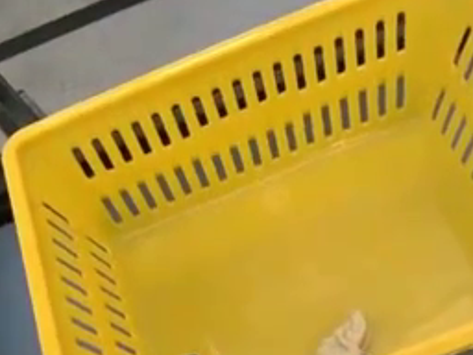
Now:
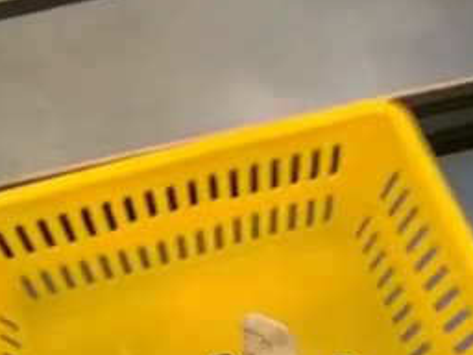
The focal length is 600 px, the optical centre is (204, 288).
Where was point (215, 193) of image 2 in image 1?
[281, 85]
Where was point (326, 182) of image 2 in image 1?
[393, 60]
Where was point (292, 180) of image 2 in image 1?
[359, 62]
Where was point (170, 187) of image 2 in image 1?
[237, 82]
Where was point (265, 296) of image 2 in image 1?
[345, 191]
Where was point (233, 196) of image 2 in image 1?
[300, 88]
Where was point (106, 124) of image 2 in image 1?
hidden
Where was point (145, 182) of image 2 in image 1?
[210, 78]
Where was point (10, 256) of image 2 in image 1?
[90, 173]
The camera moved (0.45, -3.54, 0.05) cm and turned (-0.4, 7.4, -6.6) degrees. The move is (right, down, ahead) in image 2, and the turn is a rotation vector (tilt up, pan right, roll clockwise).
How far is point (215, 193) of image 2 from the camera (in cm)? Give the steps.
In image 1: (281, 85)
Lens distortion: small
Corrected for the turn = (281, 85) rotated by (0.4, -7.4, 6.6) degrees = (226, 88)
Parallax in y = 88 - 193 = -105 px
Pixels from centre = 88 - 288 = -200 px
Depth = (focal length * move down - pixels from centre * move ahead) / parallax = (600 * (-3.54) - (-200) * 0.05) / (-105) = (-2124 - (-10)) / (-105) = -2114 / (-105) = 20.1 cm
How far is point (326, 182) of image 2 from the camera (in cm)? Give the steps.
In image 1: (393, 60)
Lens distortion: small
Corrected for the turn = (393, 60) rotated by (0.4, -7.4, 6.6) degrees = (335, 81)
Parallax in y = 81 - 182 = -101 px
Pixels from centre = 81 - 288 = -207 px
Depth = (focal length * move down - pixels from centre * move ahead) / parallax = (600 * (-3.54) - (-207) * 0.05) / (-101) = (-2124 - (-10.35)) / (-101) = -2113.65 / (-101) = 20.9 cm
